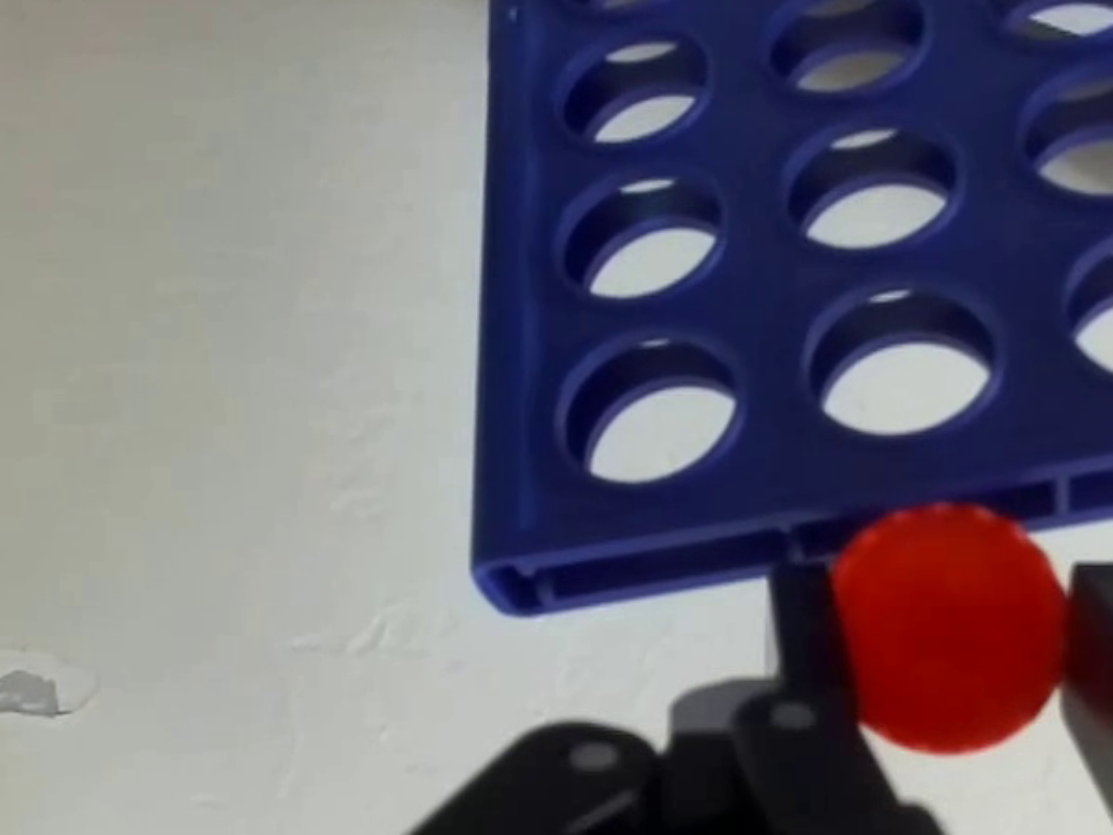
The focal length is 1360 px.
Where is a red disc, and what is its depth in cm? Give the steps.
Location: (948, 638)
Opposite edges: (932, 507), (980, 747)
Apparent size = √((980 − 932)² + (747 − 507)²) = 245 px
Physical size ≈ 2.9 cm
Depth = focal length × physical size ÷ apparent size = 1360 × 2.9 ÷ 245 = 16.1 cm
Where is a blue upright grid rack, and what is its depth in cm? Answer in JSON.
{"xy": [781, 484], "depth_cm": 17.5}
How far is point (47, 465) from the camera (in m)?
0.286
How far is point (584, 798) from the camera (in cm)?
11.2
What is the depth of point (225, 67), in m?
0.359
